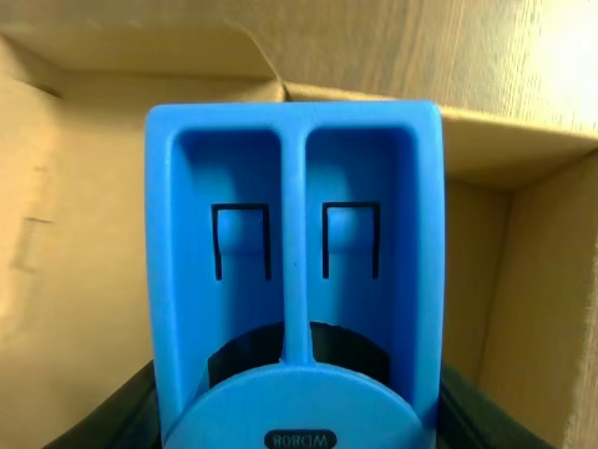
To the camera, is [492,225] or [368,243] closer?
[368,243]

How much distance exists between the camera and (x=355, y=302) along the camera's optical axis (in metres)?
0.08

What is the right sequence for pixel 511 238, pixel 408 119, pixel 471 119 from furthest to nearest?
1. pixel 511 238
2. pixel 471 119
3. pixel 408 119

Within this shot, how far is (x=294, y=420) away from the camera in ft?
0.23

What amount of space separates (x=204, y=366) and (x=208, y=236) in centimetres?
2.6

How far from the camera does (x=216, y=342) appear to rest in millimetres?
84

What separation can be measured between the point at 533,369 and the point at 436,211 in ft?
0.50

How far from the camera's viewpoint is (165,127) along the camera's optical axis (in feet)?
0.23

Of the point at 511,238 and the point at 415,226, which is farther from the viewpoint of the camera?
the point at 511,238

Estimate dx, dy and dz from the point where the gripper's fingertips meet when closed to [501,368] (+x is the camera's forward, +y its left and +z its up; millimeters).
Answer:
(119, -109, -44)

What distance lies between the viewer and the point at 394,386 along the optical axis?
0.264 ft

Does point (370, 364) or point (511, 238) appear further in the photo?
point (511, 238)

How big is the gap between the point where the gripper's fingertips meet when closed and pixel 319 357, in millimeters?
21

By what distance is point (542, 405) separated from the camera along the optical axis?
0.539 ft

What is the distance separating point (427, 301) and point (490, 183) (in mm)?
202

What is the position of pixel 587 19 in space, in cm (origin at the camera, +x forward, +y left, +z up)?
(25.4, -18.5, 13.1)

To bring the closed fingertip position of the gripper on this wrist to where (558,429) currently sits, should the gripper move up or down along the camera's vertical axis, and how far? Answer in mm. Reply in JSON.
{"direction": "down", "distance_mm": 43}

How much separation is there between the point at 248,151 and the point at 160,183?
0.02 metres

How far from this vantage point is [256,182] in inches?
3.15

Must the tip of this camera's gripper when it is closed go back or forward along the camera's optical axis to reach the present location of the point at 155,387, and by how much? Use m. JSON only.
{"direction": "back", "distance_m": 0.021}

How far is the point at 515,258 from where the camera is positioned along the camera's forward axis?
22.8 cm

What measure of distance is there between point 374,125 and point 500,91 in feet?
0.76

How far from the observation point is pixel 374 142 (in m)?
0.07

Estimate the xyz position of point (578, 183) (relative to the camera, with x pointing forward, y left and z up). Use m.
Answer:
(0.171, -0.120, 0.017)

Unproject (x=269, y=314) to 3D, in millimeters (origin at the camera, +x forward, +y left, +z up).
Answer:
(84, 6, -19)

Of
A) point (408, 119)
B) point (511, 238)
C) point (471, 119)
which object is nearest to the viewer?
point (408, 119)
